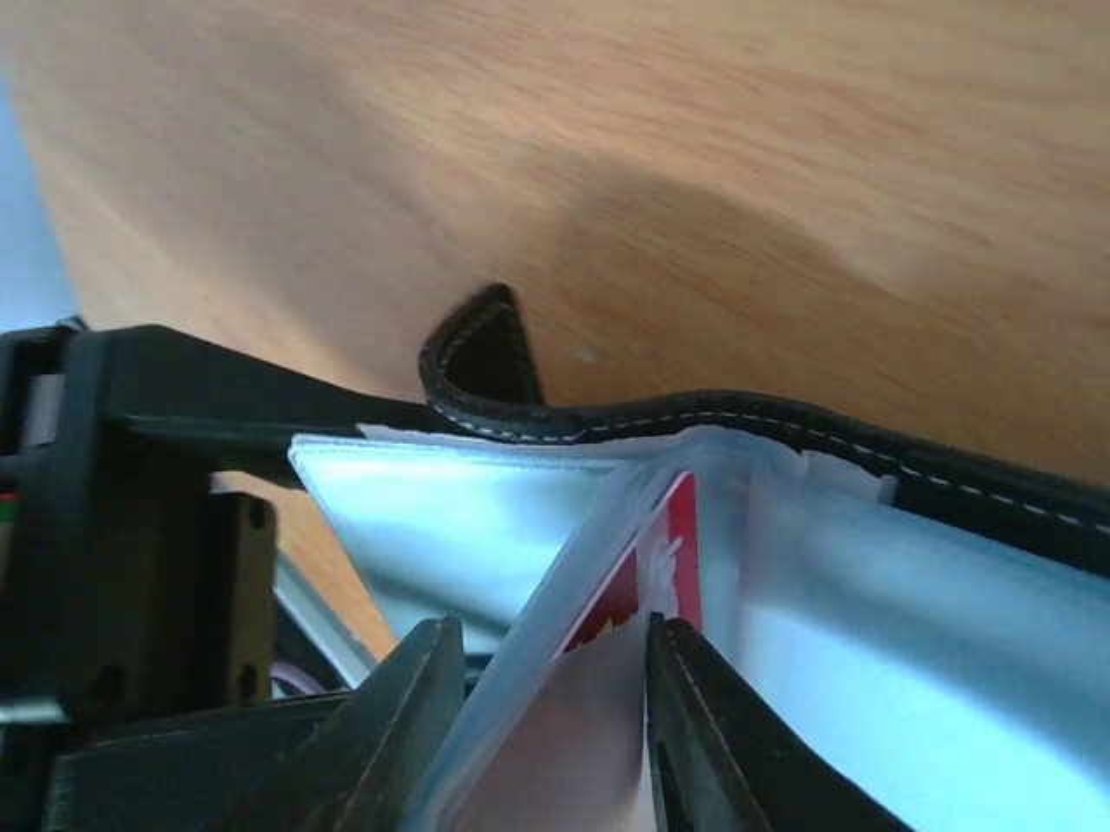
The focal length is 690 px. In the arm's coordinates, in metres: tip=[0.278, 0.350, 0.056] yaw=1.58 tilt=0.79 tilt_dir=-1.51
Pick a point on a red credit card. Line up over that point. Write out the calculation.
Red credit card: at (668, 539)
Spot straight below the gripper: (728, 518)
Error right in the picture ≈ 0.007 m, after correcting for the viewing angle (in raw pixels, the point is left of the landing spot)
Error up in the picture ≈ 0.016 m, after correcting for the viewing angle (in raw pixels, the point is below the landing spot)
Picture right, in the arm's axes = (cos(yaw), sin(yaw)) = (cos(1.58), sin(1.58)) = (-0.009, 1.000)
Picture up, in the arm's axes = (-sin(yaw), cos(yaw)) = (-1.000, -0.009)
Move = error right * picture right + error up * picture up = 0.007 * (-0.009, 1.000) + 0.016 * (-1.000, -0.009) = (-0.016, 0.007) m
Goal = tip + move = (0.278, 0.350) + (-0.016, 0.007) = (0.262, 0.357) m
Length of the move = sqrt((-0.016)^2 + 0.007^2) = 0.017 m
Lined up before the move (within 0.02 m)? 0.017 < 0.02, so yes
